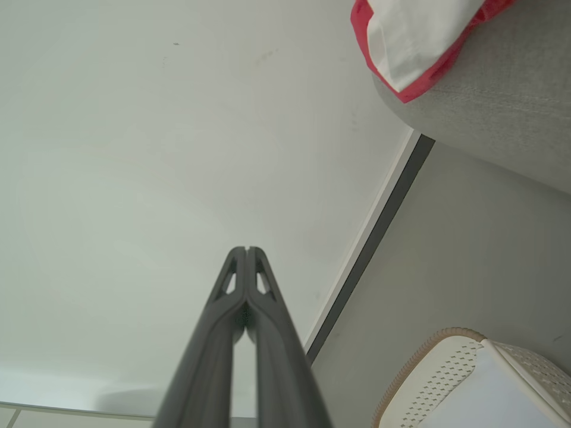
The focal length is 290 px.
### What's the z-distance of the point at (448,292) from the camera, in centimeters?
Its depth is about 60.0 cm.

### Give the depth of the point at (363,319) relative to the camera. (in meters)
Its depth is about 0.826 m.

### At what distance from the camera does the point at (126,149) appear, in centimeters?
59.2 cm.

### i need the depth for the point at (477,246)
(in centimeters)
It's roughly 56.9 cm from the lens.

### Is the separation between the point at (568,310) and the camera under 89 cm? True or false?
true

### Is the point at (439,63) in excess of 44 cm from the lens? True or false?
false

